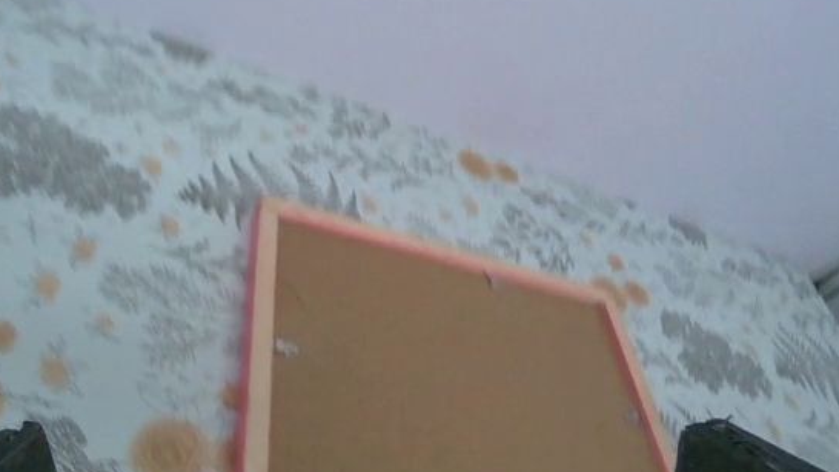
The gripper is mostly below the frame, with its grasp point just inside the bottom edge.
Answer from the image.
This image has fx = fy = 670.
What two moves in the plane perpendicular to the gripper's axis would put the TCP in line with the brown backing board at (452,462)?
You'd move 6.1 centimetres right and 24.6 centimetres down.
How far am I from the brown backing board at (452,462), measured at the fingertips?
Looks like 35.5 centimetres.
